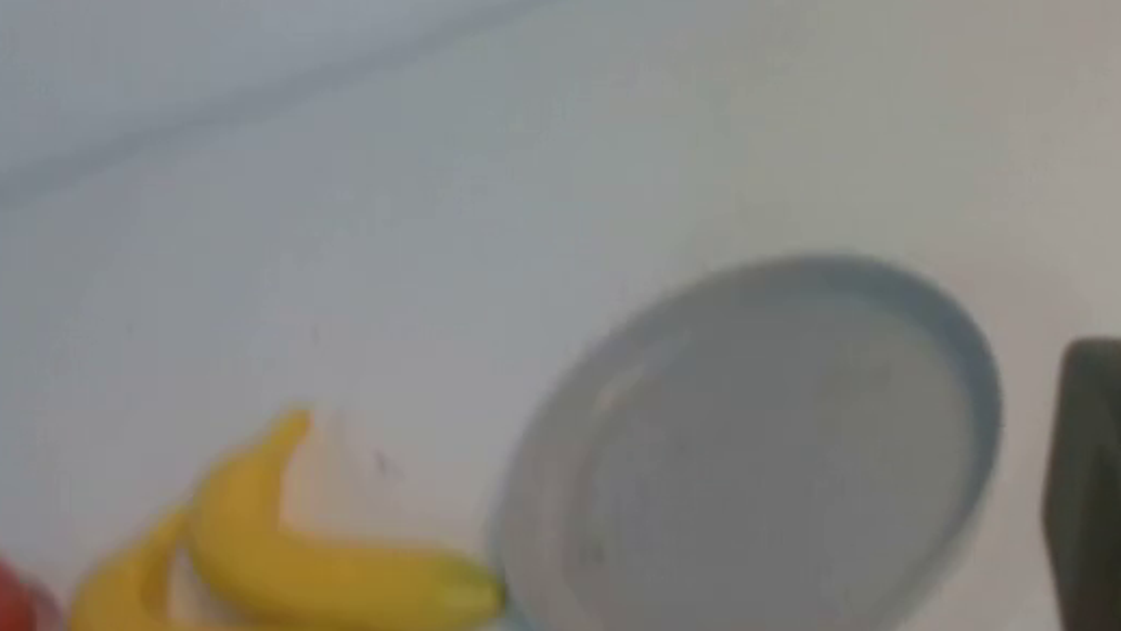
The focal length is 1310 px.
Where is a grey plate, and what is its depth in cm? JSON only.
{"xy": [755, 475], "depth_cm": 53.0}
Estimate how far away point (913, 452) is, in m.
0.500
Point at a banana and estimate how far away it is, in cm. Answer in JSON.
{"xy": [389, 595], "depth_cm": 50.2}
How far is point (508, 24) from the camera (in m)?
0.955
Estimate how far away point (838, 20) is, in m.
0.772
